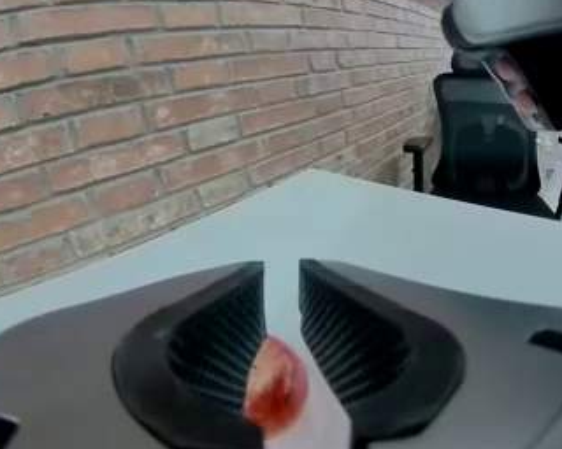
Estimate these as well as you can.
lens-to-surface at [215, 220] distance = 51.2 centimetres
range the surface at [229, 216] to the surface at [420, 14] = 127.9 centimetres
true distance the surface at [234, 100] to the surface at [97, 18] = 28.9 centimetres
